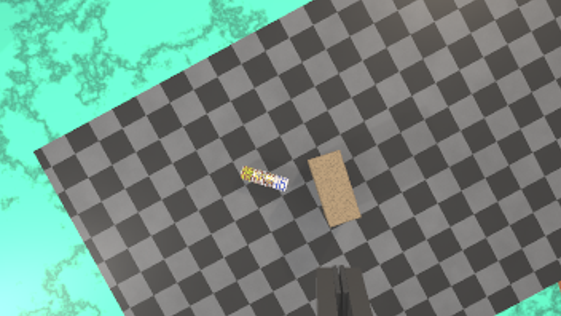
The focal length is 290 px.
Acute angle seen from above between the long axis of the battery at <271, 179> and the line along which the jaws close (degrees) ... 17
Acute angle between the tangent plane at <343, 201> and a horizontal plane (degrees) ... 0
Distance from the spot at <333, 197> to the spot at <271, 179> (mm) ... 73
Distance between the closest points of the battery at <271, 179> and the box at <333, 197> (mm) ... 25
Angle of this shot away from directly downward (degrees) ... 4
